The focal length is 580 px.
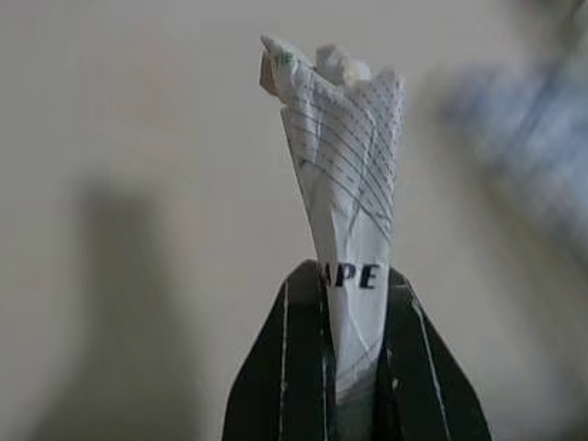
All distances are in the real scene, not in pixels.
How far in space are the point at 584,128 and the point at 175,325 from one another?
211 mm

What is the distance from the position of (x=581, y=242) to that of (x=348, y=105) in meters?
0.19

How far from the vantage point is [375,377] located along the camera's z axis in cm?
7.8

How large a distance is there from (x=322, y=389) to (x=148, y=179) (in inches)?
4.14

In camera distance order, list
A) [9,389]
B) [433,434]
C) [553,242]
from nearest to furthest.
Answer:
[433,434] < [9,389] < [553,242]

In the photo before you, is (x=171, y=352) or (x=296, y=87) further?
(x=171, y=352)

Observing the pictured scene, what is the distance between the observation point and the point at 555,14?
322 mm

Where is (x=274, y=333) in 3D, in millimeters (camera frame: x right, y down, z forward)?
(-3, 16, 82)

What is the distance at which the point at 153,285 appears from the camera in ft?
0.51

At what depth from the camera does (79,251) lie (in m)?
0.15

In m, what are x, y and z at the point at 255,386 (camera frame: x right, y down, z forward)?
(-0.005, 0.020, 0.074)

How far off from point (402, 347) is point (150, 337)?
90 millimetres

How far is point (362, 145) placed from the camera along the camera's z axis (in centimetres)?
8.5

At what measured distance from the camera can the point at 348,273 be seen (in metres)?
0.08

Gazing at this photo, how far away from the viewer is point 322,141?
0.280 ft

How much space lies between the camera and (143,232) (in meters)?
0.16

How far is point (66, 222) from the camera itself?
0.15 metres

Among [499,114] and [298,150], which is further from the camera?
[499,114]

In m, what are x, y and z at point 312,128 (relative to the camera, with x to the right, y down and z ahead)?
(0.003, -0.014, 0.086)

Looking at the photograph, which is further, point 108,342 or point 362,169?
point 108,342

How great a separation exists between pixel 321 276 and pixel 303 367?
0.053ft

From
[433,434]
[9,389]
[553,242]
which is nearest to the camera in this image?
[433,434]
